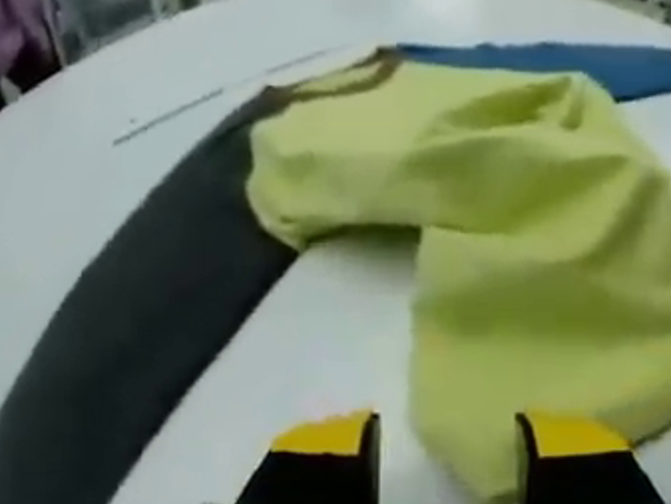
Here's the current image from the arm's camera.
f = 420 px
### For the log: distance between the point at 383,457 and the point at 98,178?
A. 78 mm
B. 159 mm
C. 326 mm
C

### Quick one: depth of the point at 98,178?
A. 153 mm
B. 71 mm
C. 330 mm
C

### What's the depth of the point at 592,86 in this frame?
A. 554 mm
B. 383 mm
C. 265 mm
C

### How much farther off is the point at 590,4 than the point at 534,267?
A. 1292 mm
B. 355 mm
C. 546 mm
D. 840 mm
B

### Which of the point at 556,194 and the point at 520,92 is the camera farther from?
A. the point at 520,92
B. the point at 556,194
A

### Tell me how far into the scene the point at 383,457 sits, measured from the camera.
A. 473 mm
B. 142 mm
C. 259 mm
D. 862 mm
B

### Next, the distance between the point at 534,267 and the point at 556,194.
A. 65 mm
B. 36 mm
B

